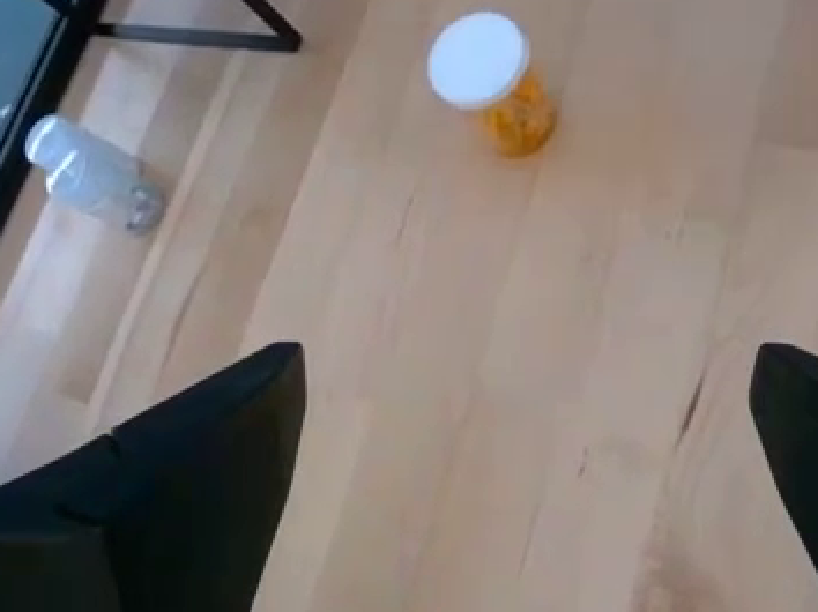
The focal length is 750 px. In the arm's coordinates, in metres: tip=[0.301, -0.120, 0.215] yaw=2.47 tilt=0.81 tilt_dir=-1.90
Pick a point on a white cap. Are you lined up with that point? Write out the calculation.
White cap: at (479, 54)
Spot straight below the gripper: (669, 511)
Error right in the picture ≈ -0.055 m
Error up in the picture ≈ 0.189 m
Picture right, in the arm's axes = (cos(yaw), sin(yaw)) = (cos(2.47), sin(2.47)) = (-0.783, 0.622)
Picture up, in the arm's axes = (-sin(yaw), cos(yaw)) = (-0.622, -0.783)
Move = error right * picture right + error up * picture up = -0.055 * (-0.783, 0.622) + 0.189 * (-0.622, -0.783) = (-0.074, -0.182) m
Target = tip + move = (0.301, -0.120) + (-0.074, -0.182) = (0.227, -0.302) m
Distance to move = sqrt((-0.074)^2 + (-0.182)^2) = 0.196 m
Lined up (within 0.02 m)? 0.196 >= 0.02, so no
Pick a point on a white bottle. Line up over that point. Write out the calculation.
White bottle: at (98, 183)
Spot straight below the gripper: (669, 511)
Error right in the picture ≈ -0.302 m
Error up in the picture ≈ 0.189 m
Picture right, in the arm's axes = (cos(yaw), sin(yaw)) = (cos(2.47), sin(2.47)) = (-0.783, 0.622)
Picture up, in the arm's axes = (-sin(yaw), cos(yaw)) = (-0.622, -0.783)
Move = error right * picture right + error up * picture up = -0.302 * (-0.783, 0.622) + 0.189 * (-0.622, -0.783) = (0.119, -0.336) m
Target = tip + move = (0.301, -0.120) + (0.119, -0.336) = (0.420, -0.456) m
Distance to move = sqrt(0.119^2 + (-0.336)^2) = 0.356 m
Already lined up (within 0.02 m)? 0.356 >= 0.02, so no
